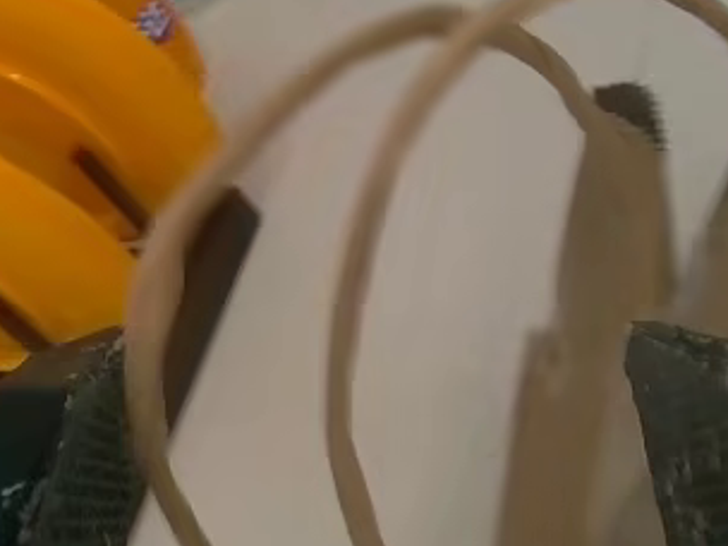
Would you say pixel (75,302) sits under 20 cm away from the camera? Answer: No.
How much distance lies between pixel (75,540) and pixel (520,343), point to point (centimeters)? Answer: 27.0 cm.
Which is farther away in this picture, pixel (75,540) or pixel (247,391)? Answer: Pixel (247,391).
